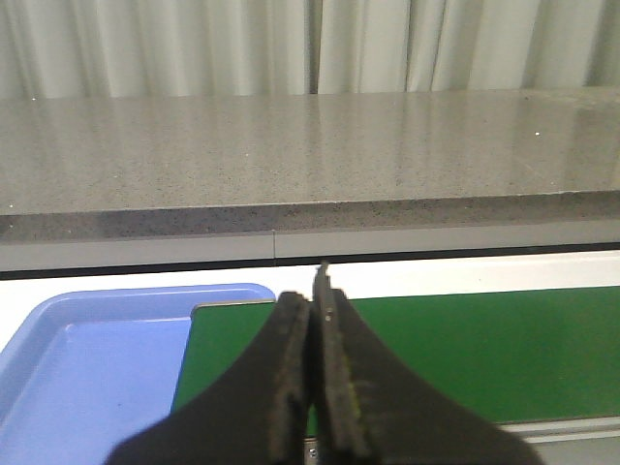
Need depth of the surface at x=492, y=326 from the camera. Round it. The depth is 42 centimetres.
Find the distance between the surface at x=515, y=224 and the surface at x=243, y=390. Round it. About 64 centimetres apart.
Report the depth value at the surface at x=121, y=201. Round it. It's roughly 61 centimetres from the lens.
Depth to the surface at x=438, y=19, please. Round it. 117 centimetres from the camera.
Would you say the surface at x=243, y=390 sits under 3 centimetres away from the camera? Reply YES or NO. NO
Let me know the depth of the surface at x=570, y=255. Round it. Somewhere near 65 centimetres.
